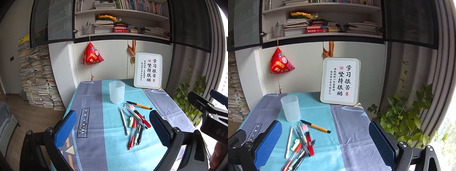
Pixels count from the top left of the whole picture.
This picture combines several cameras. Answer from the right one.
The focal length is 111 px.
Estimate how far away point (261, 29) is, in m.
0.694
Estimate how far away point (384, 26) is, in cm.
71.5
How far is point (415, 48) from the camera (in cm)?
51.4
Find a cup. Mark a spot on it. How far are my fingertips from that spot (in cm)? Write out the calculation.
Where the fingertips would meet: pixel (326, 120), depth ≈ 12.9 cm
Cup: pixel (290, 108), depth ≈ 41.2 cm
Forward = object depth - fingertip depth = 41.2 - 12.9 = 28.3 cm
Right of the fingertips ≈ -13.9 cm
Down from the fingertips ≈ 3.9 cm
Straight-line distance = √(forward² + right² + down²) = √(28.3² + (-13.9)² + 3.9²) = 31.8 cm
